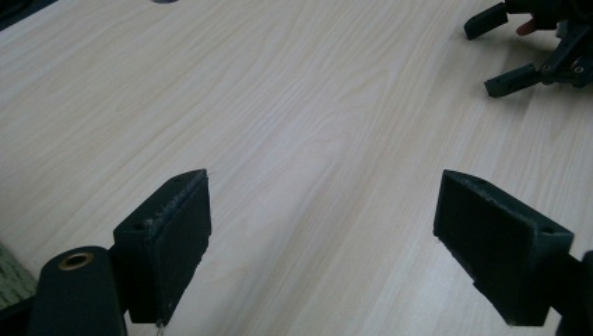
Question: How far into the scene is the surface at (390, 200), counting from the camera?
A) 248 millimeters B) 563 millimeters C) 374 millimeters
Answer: A) 248 millimeters

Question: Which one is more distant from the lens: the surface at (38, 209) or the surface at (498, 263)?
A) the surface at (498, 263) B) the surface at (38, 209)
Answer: B) the surface at (38, 209)

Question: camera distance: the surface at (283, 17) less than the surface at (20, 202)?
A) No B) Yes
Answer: A) No

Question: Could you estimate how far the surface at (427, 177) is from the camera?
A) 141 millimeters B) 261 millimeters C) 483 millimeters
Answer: B) 261 millimeters

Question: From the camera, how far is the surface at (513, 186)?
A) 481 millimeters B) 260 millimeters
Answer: B) 260 millimeters

